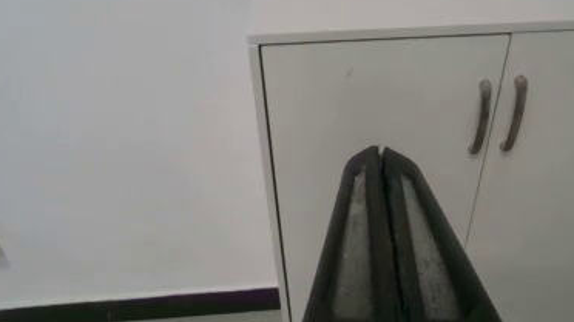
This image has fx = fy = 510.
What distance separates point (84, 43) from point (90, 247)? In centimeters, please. 40 cm
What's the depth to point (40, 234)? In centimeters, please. 94 cm
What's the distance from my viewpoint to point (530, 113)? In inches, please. 20 in
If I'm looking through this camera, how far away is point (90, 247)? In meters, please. 0.96 m
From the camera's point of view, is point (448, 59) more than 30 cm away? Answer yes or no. yes
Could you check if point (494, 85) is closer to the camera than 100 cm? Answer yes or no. yes
